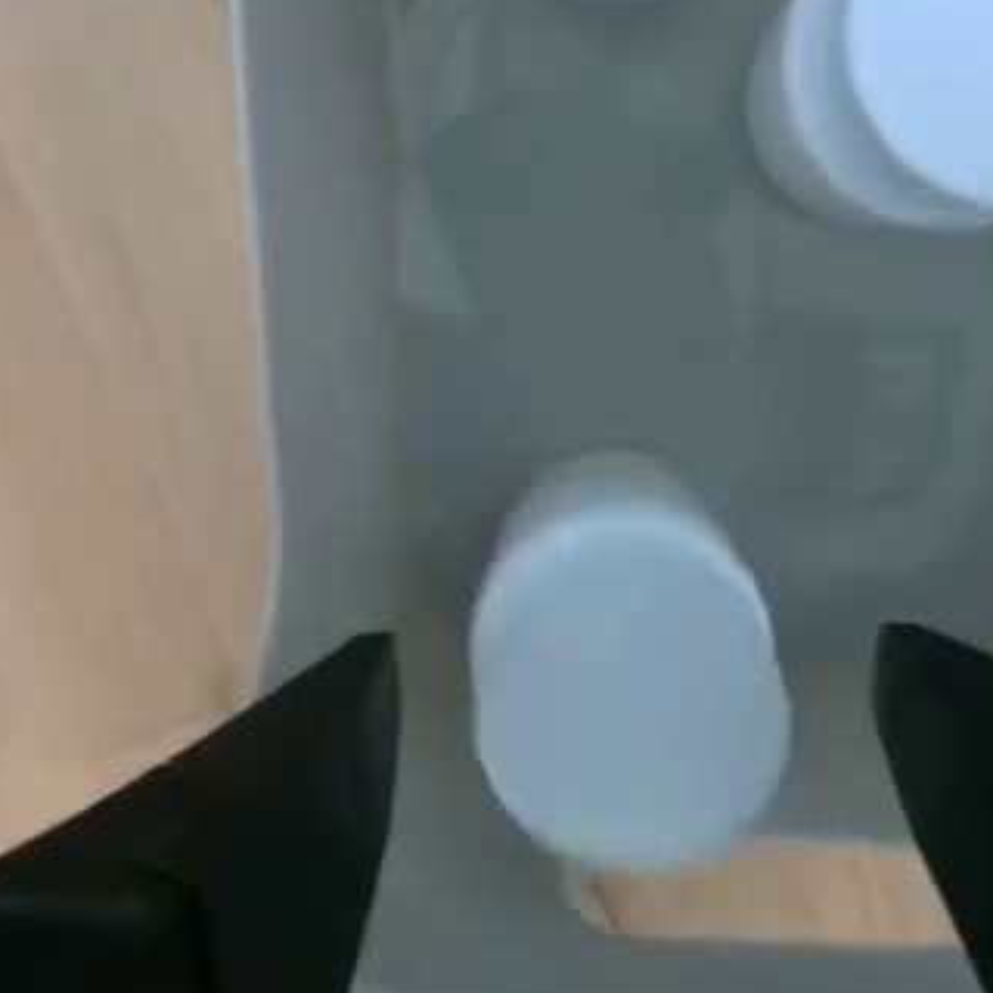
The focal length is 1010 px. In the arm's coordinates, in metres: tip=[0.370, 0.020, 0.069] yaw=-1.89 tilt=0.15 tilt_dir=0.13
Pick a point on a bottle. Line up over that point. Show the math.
Bottle: at (622, 690)
Spot straight below the gripper: (632, 659)
Offset right in the picture ≈ -0.001 m
Offset up in the picture ≈ -0.003 m
Picture right, in the arm's axes = (cos(yaw), sin(yaw)) = (cos(-1.89), sin(-1.89)) = (-0.314, -0.949)
Picture up, in the arm's axes = (-sin(yaw), cos(yaw)) = (0.949, -0.314)
Move = offset right × picture right + offset up × picture up = -0.001 × (-0.314, -0.949) + (-0.003) × (0.949, -0.314) = (-0.003, 0.002) m
Goal = tip + move = (0.370, 0.020) + (-0.003, 0.002) = (0.367, 0.022) m
Distance to move = √((-0.003)² + 0.002²) = 0.004 m
Lined up to begin with (within 0.02 m)? 0.004 < 0.02, so yes
